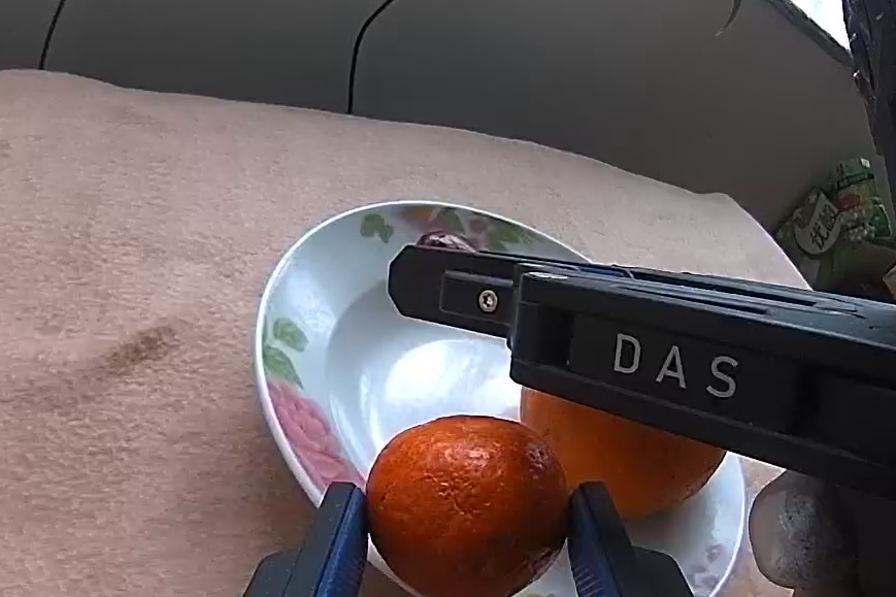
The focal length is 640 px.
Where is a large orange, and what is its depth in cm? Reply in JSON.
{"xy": [466, 495], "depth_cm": 10.7}
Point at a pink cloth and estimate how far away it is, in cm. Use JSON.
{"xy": [76, 243], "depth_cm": 19.7}
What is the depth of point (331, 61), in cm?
43.8
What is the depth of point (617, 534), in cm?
10.0
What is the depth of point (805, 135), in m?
0.710
